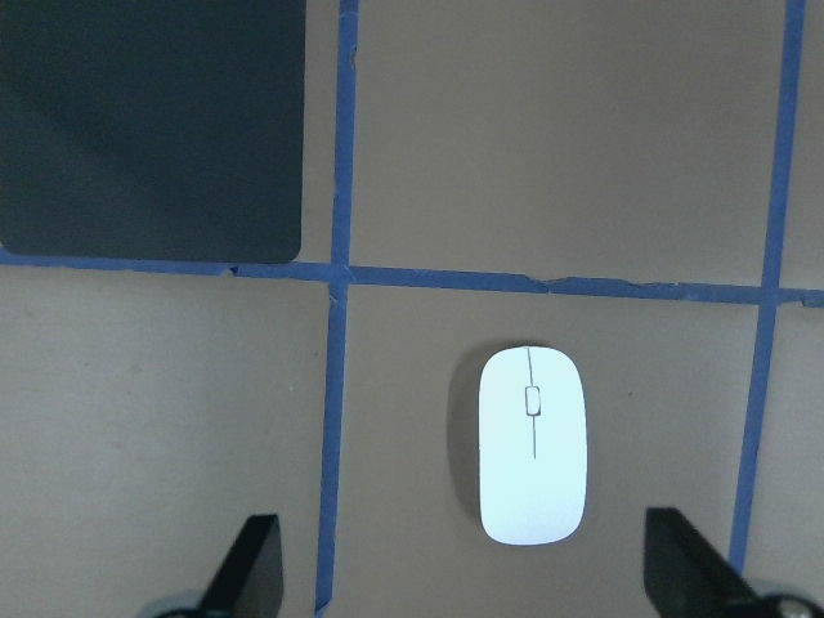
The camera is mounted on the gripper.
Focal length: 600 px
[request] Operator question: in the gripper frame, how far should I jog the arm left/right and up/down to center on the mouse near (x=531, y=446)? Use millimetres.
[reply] 51 mm right / 32 mm down
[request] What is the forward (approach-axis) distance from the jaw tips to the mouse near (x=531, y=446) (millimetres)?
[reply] roughly 164 mm
